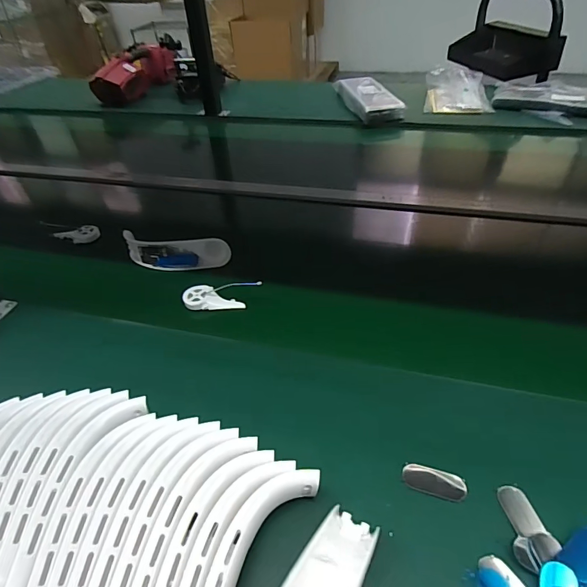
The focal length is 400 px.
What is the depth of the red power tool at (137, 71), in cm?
142.1
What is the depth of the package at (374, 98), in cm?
119.5
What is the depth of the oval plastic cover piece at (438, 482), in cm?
39.1
